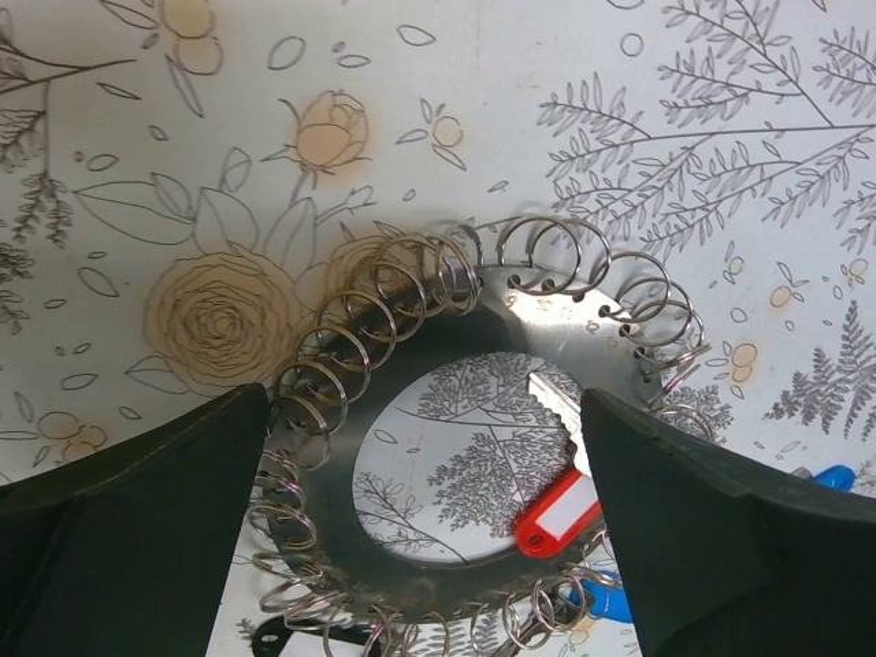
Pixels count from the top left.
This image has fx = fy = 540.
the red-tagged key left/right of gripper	Right.
